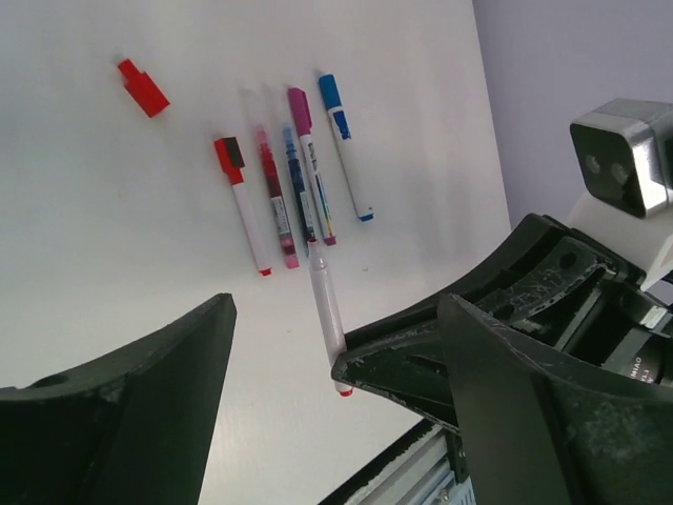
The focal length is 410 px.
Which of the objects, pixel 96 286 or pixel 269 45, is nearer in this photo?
pixel 96 286

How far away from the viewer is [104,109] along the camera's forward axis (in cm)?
24.0

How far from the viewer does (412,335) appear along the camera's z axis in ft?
0.597

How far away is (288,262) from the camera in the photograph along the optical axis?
1.079 ft

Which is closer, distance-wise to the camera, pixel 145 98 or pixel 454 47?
pixel 145 98

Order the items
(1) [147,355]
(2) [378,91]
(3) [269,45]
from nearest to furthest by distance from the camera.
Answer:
(1) [147,355]
(3) [269,45]
(2) [378,91]

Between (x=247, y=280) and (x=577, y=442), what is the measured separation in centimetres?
26.1

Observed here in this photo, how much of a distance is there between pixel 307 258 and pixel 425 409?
0.187 m

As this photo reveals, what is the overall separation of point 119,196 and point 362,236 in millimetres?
229

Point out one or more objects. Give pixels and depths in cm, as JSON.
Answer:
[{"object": "red cap", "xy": [142, 86], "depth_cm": 25.0}, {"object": "white table", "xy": [106, 233], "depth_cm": 23.3}]

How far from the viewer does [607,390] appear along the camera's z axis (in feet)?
0.211

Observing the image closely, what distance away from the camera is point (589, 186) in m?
0.197

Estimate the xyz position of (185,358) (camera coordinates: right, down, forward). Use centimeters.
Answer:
(-3.9, 2.6, 10.3)

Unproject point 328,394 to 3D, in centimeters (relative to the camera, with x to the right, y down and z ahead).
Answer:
(-0.9, 12.0, 34.9)

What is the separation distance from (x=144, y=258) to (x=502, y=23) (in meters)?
0.794

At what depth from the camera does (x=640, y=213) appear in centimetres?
16.8

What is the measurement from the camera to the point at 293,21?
0.372 metres

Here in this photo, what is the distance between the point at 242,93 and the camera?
318 millimetres
